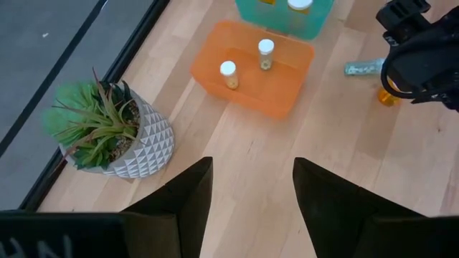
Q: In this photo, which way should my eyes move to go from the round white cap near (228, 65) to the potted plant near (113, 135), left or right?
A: Left.
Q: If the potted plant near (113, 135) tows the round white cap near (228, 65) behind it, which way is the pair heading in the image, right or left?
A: Left.
